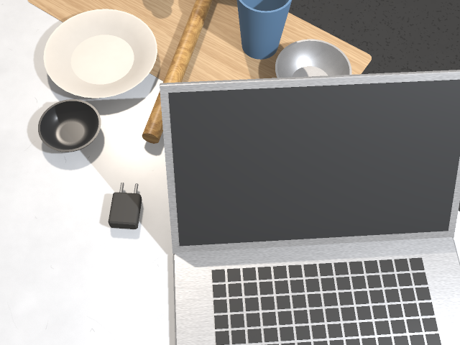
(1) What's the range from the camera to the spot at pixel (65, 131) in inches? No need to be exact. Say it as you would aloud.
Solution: thirty-five inches
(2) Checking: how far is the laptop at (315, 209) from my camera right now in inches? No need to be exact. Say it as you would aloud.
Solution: thirty-one inches
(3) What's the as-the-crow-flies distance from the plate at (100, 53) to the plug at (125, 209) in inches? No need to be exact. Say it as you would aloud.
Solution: eleven inches
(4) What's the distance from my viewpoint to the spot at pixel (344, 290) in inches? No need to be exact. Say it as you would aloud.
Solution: thirty inches
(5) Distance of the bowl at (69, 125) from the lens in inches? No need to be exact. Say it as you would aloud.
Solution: thirty-five inches
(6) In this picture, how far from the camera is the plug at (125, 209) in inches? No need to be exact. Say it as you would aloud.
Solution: thirty-two inches
